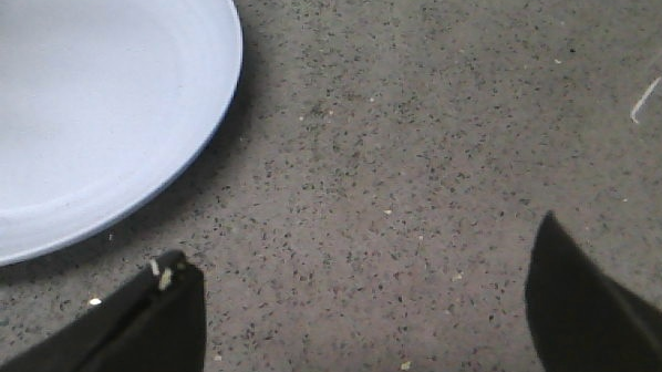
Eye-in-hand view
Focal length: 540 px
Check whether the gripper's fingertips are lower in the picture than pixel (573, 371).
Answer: no
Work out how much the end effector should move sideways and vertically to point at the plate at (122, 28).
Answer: 14 centimetres left / 2 centimetres up
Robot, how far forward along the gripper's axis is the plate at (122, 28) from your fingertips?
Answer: 23 centimetres
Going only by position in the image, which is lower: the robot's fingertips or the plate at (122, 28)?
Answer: the robot's fingertips
